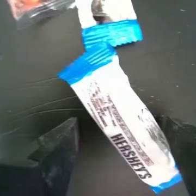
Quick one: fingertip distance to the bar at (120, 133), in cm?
1.0 cm

